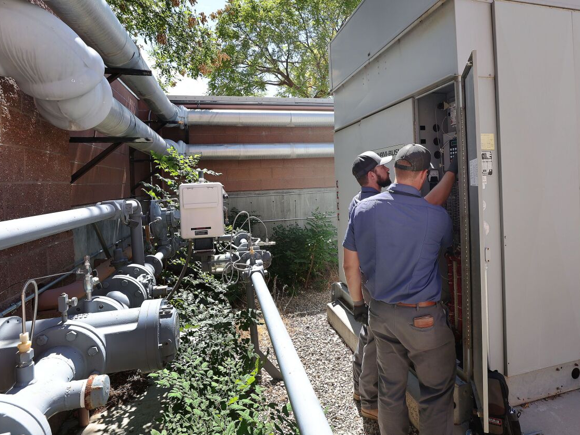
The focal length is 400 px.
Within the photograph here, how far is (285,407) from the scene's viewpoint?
7.17 feet

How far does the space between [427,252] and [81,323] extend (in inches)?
72.1

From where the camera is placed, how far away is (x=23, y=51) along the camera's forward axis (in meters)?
2.22

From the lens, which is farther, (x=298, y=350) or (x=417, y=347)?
(x=298, y=350)

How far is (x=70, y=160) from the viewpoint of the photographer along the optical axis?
356 cm

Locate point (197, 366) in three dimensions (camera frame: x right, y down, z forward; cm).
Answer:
(-63, 103, 285)

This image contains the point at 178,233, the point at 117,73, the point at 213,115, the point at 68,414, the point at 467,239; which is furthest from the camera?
the point at 213,115

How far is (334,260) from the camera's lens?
7.25 m

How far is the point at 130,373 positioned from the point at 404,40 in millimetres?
3794

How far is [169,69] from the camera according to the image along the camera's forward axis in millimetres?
9355

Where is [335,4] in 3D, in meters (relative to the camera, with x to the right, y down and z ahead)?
(1.57, -7.30, 13.73)

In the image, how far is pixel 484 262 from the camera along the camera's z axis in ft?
6.62

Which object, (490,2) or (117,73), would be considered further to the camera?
(117,73)

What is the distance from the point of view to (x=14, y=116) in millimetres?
2612

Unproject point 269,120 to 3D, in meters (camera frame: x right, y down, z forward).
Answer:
(-0.34, -1.72, 7.21)

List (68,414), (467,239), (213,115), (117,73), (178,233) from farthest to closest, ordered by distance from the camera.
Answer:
(213,115), (178,233), (117,73), (68,414), (467,239)

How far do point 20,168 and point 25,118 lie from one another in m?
0.34

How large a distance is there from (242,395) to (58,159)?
88.9 inches

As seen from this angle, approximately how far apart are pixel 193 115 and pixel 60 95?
461 centimetres

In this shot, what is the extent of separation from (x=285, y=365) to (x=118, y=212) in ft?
7.34

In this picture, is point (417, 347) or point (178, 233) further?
point (178, 233)

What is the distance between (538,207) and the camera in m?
2.63

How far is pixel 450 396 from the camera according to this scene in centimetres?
238
